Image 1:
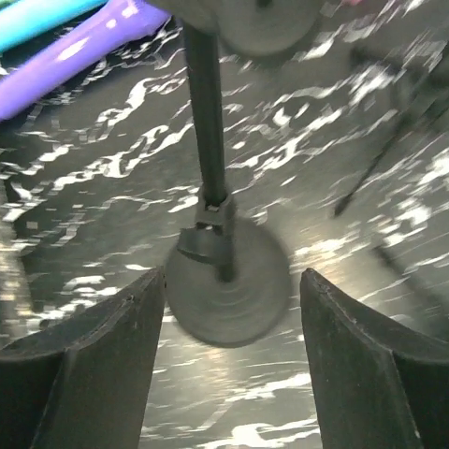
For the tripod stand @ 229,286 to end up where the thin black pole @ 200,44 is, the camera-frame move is 0.5cm left, 10.9cm up and 23.1cm back.
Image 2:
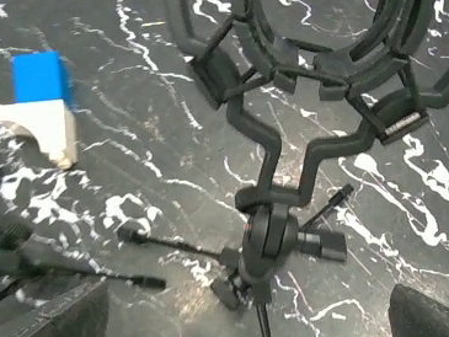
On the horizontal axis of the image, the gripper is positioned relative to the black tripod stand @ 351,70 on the left.
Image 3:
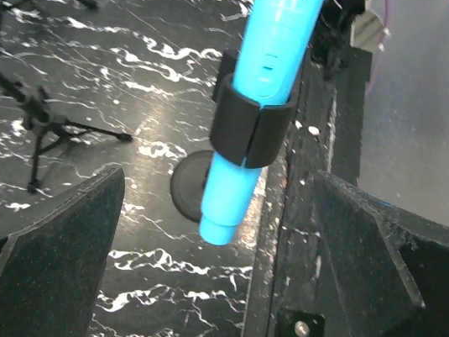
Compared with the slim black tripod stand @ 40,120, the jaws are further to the right in the image.
